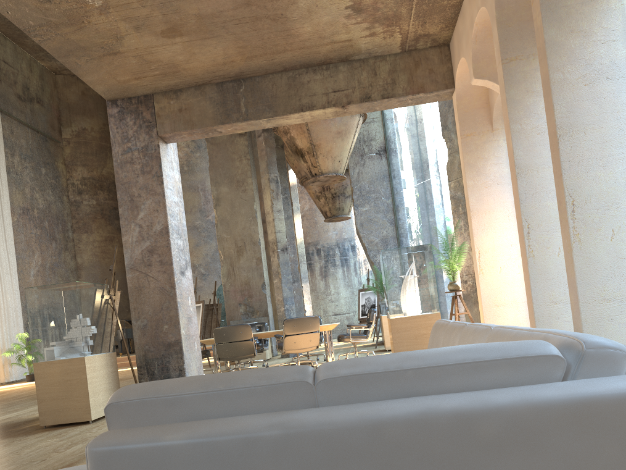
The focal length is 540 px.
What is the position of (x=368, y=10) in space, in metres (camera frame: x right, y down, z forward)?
(0.56, -2.24, 5.84)

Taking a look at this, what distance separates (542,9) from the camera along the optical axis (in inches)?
149

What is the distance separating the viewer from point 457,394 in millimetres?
1153

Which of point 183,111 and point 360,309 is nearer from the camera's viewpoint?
point 183,111

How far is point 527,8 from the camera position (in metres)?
4.79

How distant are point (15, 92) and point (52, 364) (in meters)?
16.6

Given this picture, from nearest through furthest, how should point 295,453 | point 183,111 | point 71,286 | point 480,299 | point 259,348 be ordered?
1. point 295,453
2. point 480,299
3. point 183,111
4. point 259,348
5. point 71,286

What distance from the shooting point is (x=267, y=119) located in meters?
6.89

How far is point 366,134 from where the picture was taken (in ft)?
43.9

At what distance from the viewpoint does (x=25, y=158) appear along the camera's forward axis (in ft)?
62.8

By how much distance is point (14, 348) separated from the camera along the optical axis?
1559 cm

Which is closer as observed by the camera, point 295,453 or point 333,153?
point 295,453

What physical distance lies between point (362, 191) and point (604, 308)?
9.85 m

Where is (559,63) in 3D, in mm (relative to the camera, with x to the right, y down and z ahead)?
(1606, -1106, 3718)

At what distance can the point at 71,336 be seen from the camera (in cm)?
2537

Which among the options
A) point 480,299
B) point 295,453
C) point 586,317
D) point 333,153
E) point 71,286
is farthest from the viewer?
point 71,286

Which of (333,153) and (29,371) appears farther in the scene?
(29,371)

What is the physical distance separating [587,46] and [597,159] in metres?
0.74

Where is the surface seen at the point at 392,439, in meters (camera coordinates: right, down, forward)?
(0.17, 0.42, 1.09)

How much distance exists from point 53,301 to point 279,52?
41303 millimetres

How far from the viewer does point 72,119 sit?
2225 cm

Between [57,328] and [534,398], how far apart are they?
46.2 meters

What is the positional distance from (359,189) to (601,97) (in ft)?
31.4
